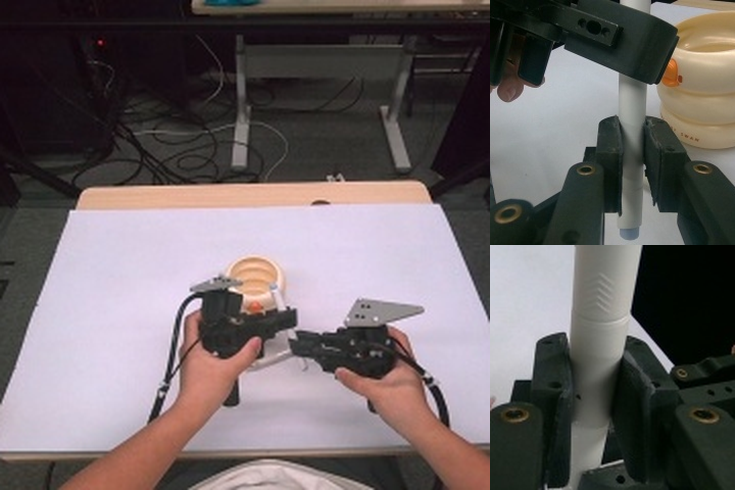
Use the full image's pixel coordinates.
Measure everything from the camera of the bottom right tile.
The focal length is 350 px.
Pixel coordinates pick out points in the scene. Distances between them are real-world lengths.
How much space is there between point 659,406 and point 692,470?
0.020m

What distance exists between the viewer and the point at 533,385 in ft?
0.273

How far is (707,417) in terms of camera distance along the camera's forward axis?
0.262ft

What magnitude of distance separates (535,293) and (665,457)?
0.298 meters

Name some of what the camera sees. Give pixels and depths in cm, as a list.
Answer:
- white pen (602,290): 8.4 cm

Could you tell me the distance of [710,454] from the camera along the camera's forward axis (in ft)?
0.218

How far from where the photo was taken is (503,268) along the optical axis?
0.338m

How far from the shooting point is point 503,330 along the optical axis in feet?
0.947

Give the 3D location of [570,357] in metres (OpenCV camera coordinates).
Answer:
(-0.013, -0.003, 0.100)

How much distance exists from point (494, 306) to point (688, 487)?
0.869 ft

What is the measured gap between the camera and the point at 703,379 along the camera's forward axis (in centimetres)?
16.6

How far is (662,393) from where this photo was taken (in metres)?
0.085

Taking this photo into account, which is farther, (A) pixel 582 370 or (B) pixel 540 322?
(B) pixel 540 322

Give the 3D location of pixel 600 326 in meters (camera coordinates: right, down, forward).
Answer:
(-0.003, -0.011, 0.090)

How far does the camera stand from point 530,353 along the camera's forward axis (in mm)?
296

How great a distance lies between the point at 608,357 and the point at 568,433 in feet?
0.079

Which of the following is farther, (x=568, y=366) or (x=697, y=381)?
(x=697, y=381)

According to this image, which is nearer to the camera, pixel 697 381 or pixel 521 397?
pixel 521 397
